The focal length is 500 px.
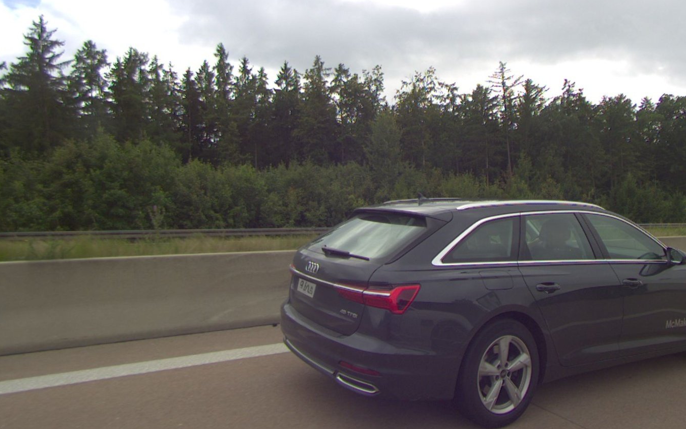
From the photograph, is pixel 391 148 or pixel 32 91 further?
pixel 32 91

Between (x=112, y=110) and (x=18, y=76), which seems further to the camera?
(x=112, y=110)

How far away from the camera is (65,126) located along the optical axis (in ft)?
224

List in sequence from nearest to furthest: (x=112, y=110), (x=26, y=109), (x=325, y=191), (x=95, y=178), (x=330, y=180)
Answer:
(x=95, y=178), (x=325, y=191), (x=330, y=180), (x=26, y=109), (x=112, y=110)

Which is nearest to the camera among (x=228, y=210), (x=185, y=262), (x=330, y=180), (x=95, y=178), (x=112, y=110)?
(x=185, y=262)

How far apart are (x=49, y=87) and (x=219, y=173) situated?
41.5m

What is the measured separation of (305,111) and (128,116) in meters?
27.6

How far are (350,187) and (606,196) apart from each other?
1837 inches

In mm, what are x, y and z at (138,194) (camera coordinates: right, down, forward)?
(-15183, -1451, 38144)

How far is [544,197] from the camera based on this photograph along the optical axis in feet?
192

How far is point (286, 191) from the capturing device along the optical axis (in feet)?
155

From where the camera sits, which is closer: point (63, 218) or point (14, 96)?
point (63, 218)

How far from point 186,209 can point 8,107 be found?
143ft

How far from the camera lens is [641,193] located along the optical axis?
69.6 metres

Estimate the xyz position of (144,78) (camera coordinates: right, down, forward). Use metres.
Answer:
(-30.14, -19.86, 77.12)

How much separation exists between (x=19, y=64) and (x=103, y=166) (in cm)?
4375

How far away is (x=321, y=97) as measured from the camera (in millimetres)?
75392

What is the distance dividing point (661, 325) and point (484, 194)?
4956 centimetres

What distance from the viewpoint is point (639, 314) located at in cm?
654

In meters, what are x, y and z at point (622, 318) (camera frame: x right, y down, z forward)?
(3.50, 1.25, 6.15)

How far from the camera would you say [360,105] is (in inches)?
3109

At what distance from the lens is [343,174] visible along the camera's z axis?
5360 centimetres

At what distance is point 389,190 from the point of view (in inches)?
1989
